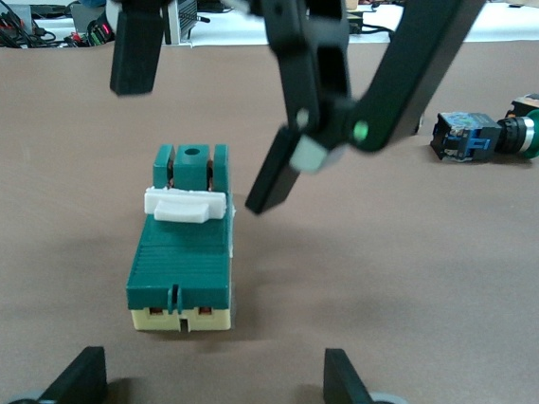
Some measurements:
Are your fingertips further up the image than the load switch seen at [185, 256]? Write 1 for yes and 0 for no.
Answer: 0.
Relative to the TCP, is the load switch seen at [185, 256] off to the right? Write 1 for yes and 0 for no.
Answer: 0
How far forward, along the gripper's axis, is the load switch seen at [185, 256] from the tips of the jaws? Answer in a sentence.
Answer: Counting only the direction the gripper points, the load switch seen at [185, 256] is ahead of the jaw tips by 7mm.
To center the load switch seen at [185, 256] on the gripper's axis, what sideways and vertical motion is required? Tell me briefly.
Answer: You'd move 14mm left and 51mm up.
